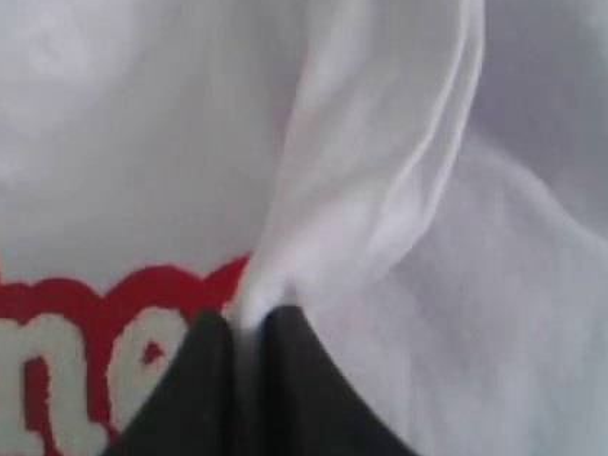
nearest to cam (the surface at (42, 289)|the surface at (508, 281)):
The surface at (508, 281)
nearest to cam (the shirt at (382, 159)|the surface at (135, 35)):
The shirt at (382, 159)
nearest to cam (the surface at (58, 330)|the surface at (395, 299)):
The surface at (395, 299)
